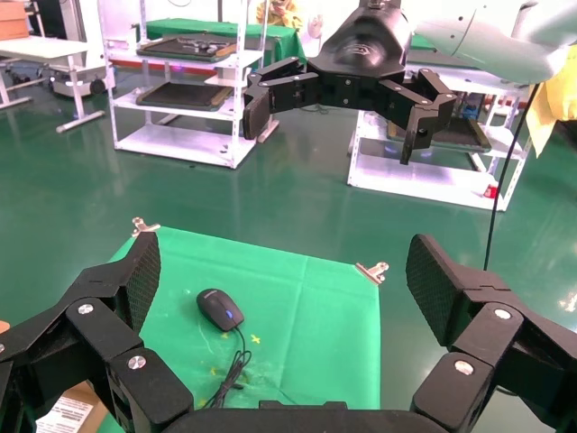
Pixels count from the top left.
Is the spot at [231, 385] in excess of 100 centimeters from the lens? Return JSON.
Answer:
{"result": false}
Tell me the distance between the camera and the spot at [188, 350]. (in centimeters) Return JSON.
Answer:
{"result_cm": 64.2}
what is distance of the spot at [264, 298] to the camera
(in centimeters) Return JSON.
Answer:
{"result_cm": 76.2}
What depth does the camera see the spot at [484, 338] at in centimeters? Return JSON.
Answer:
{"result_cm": 9.6}
What distance is the spot at [545, 332] from the camera at in centimeters? Return JSON.
Answer:
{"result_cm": 10.2}
From the camera's point of view, which is nearer: the spot at [249, 300] or the spot at [247, 414]? Return JSON.
Answer:
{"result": "spot at [247, 414]"}
Distance, the spot at [249, 300] to the spot at [545, 332] in centimeters? Return JSON.
Answer:
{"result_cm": 67.8}
